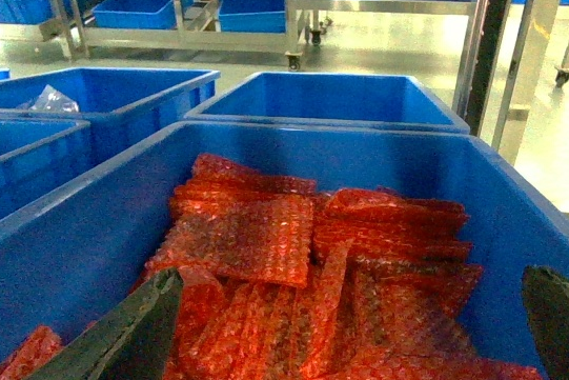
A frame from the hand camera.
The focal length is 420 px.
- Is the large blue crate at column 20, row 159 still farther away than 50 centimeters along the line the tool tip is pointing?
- No
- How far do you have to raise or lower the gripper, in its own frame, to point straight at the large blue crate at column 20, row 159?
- Down: 10.1 centimeters
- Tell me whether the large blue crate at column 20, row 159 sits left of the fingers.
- Yes
